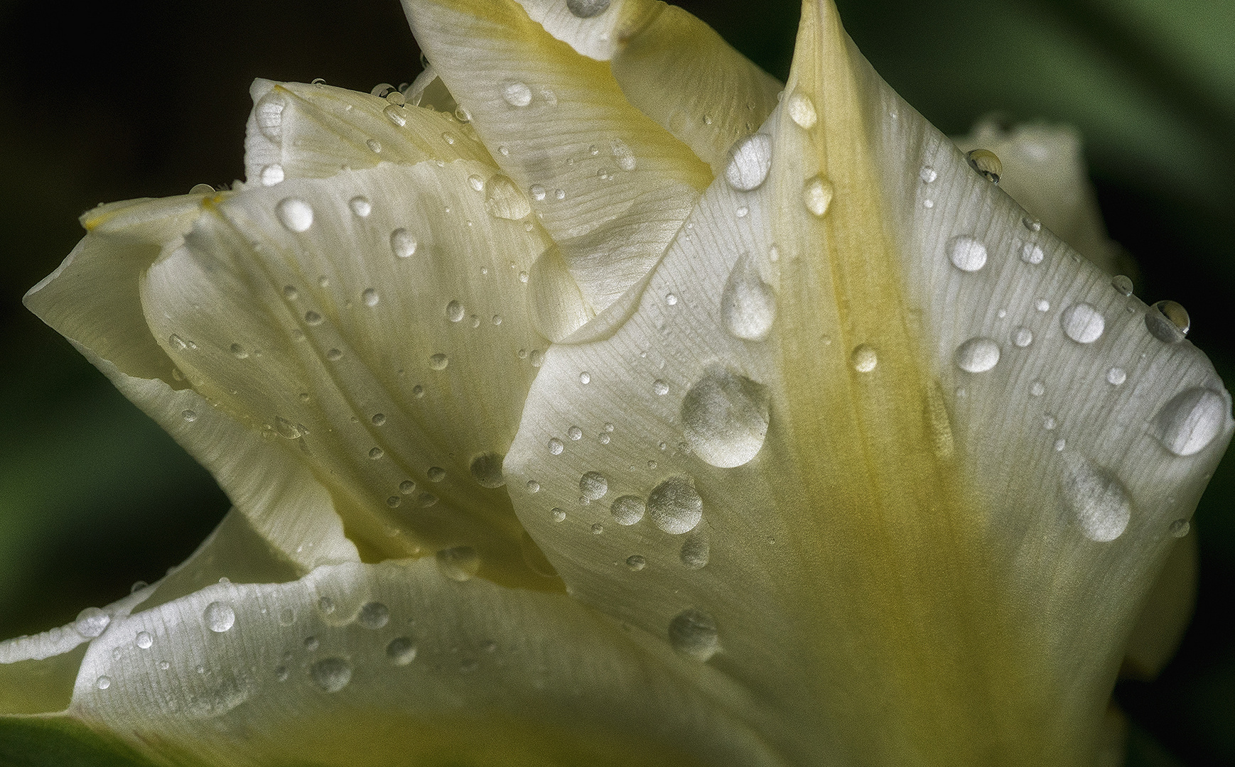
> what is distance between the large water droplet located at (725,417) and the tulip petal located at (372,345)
Roughly 24mm.
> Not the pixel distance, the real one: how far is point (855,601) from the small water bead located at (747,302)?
Roughly 22mm.
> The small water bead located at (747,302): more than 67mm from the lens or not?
Yes.
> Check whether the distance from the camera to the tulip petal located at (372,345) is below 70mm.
No.
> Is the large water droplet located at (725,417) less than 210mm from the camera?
Yes.
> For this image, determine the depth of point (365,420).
Roughly 112mm.
